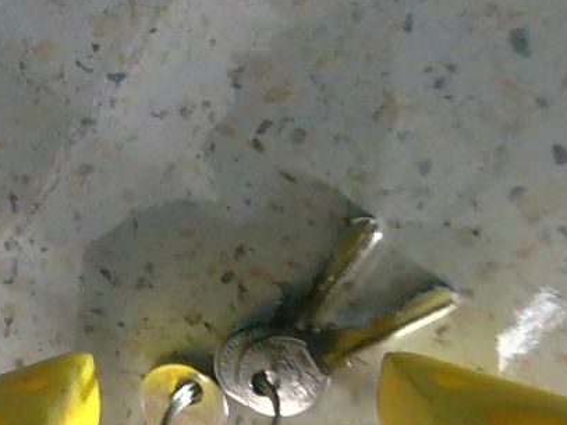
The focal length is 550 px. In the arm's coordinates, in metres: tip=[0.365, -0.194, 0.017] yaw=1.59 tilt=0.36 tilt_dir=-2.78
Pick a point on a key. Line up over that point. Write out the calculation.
Key: pixel (297, 350)
Where the gripper would land: (240, 366)
Error right in the image ≈ 0.010 m
Error up in the image ≈ 0.004 m
Image right, in the arm's axes = (cos(yaw), sin(yaw)) = (cos(1.59), sin(1.59)) = (-0.019, 1.000)
Image up, in the arm's axes = (-sin(yaw), cos(yaw)) = (-1.000, -0.019)
Move = error right × image right + error up × image up = 0.010 × (-0.019, 1.000) + 0.004 × (-1.000, -0.019) = (-0.004, 0.010) m
New position = tip + move = (0.365, -0.194) + (-0.004, 0.010) = (0.361, -0.184) m
Length of the move = √((-0.004)² + 0.010²) = 0.011 m
Lined up before the move (within 0.02 m)? 0.011 < 0.02, so yes
